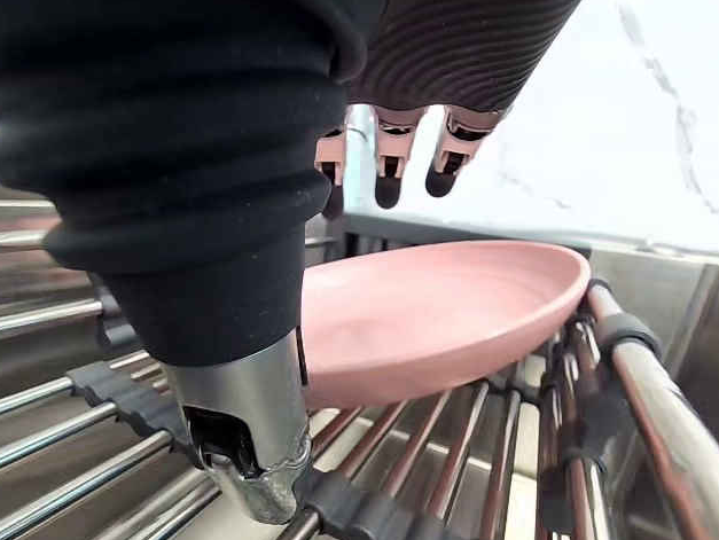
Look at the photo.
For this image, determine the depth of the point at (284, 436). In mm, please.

71

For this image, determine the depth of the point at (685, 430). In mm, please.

63

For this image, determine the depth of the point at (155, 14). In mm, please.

39

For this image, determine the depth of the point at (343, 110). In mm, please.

64

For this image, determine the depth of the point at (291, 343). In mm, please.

69

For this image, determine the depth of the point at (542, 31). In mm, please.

71

